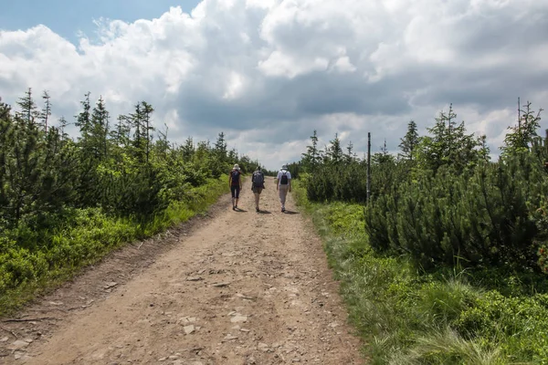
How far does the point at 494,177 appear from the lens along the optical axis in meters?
5.31

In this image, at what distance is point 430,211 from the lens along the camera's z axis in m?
5.58

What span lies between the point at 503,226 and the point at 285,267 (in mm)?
3916

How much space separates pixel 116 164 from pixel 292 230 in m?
7.89

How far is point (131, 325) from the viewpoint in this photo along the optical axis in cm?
444

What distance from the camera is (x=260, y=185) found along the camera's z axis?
15250mm

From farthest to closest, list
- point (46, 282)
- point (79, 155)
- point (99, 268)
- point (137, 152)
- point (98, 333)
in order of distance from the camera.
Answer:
point (137, 152) > point (79, 155) > point (99, 268) > point (46, 282) > point (98, 333)

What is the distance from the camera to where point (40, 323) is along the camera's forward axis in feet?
14.5

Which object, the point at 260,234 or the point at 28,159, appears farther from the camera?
the point at 260,234

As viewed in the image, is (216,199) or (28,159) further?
(216,199)

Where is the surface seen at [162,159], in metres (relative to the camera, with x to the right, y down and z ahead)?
(-6.16, -1.28, 19.20)

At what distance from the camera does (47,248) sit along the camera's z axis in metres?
6.28

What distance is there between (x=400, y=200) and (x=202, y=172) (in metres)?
18.7

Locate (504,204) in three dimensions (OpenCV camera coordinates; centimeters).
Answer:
(333, 32, 504)

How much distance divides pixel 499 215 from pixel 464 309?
5.62ft

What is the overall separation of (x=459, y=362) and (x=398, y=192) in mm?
4799

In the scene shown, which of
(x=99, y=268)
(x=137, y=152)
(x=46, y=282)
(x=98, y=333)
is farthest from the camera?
(x=137, y=152)

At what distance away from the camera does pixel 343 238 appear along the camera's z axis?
8.60 m

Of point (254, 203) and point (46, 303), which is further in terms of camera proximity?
point (254, 203)

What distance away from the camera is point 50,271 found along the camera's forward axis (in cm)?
580

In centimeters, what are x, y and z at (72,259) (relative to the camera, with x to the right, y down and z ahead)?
(-370, 142, 641)

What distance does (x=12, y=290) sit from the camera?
4930mm

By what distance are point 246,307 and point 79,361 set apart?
2162 millimetres
